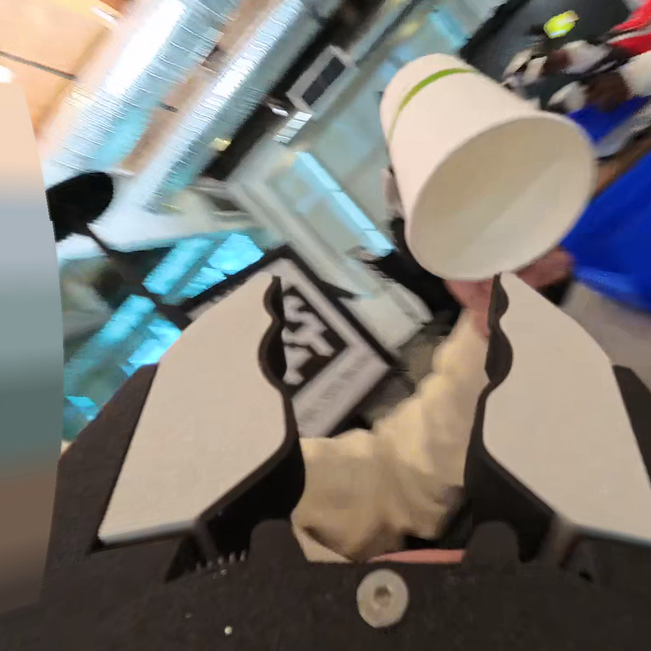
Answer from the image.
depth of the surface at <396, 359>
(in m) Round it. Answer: Looks like 0.76 meters.
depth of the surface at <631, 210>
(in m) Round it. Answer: Looks like 0.50 meters.
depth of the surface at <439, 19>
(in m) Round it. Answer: Looks like 4.36 meters.
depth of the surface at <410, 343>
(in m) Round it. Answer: Looks like 4.91 meters.
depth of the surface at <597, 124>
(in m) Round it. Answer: Looks like 0.86 meters.
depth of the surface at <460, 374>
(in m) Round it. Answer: Looks like 0.40 meters.
